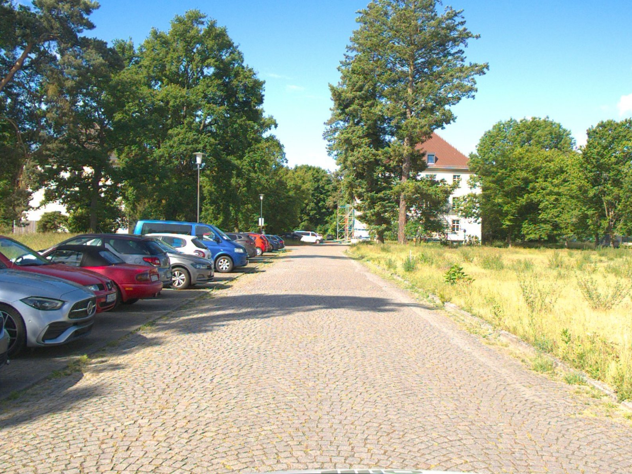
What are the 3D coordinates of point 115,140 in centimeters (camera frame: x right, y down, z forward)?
(-2064, -954, 6654)

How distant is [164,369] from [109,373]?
23.7 inches

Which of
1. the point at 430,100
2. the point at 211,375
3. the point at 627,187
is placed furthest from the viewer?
the point at 430,100

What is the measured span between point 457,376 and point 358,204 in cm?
6115

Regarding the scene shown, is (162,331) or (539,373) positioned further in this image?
(162,331)

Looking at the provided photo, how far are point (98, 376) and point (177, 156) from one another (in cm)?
7110

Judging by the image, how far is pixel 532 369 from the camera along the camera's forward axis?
7.65 meters

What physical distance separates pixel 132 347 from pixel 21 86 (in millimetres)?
47114

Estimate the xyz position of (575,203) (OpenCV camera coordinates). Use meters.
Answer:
(23.89, -2.91, 57.90)

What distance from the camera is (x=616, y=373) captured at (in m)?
6.70

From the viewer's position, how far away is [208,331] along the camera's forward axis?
32.9 feet

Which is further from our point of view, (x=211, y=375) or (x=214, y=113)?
(x=214, y=113)

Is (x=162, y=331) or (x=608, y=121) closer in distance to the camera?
(x=162, y=331)

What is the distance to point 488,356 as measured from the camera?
8.43 m

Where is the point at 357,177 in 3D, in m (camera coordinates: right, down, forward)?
(4.51, -6.13, 69.29)

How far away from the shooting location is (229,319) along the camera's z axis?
11.6 metres

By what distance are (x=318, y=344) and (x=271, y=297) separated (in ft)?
21.9

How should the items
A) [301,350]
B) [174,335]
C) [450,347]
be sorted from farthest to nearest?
[174,335]
[450,347]
[301,350]

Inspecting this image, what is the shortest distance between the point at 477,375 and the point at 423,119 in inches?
2361

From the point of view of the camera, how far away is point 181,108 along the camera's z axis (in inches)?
2807

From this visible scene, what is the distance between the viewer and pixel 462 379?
6815 millimetres

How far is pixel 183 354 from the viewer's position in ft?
26.8

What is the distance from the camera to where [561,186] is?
61231 millimetres
